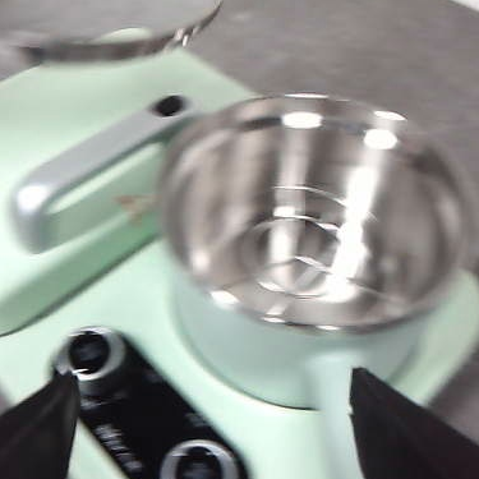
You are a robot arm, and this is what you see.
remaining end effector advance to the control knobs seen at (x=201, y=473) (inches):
4
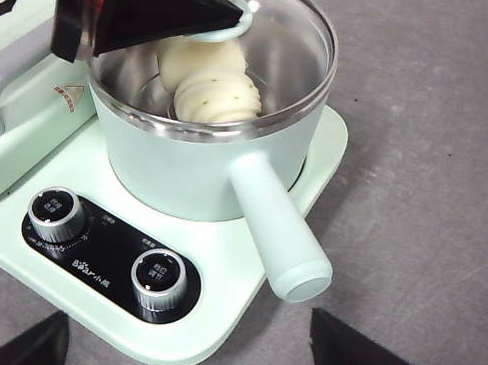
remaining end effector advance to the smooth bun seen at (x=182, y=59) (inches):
9
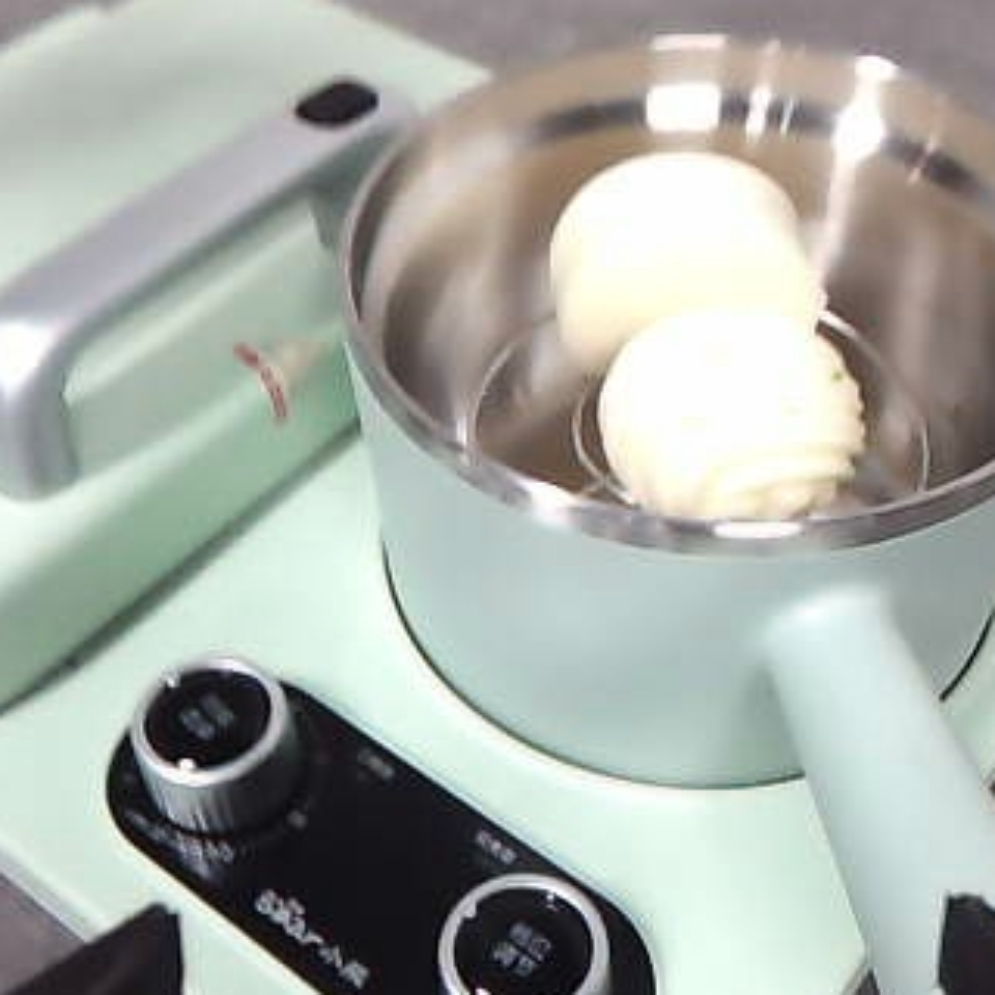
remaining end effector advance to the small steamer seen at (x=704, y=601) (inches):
5
